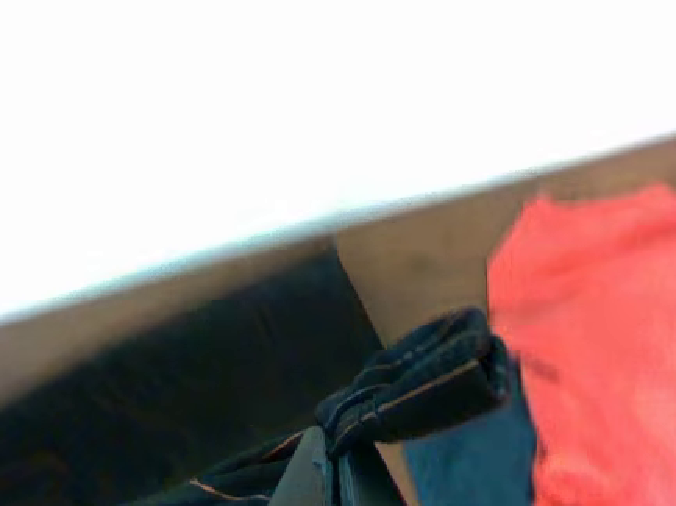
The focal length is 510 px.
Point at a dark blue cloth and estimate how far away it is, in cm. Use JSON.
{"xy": [470, 459], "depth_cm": 40.1}
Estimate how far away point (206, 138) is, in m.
0.395
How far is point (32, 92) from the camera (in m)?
0.325
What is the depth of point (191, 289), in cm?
52.1
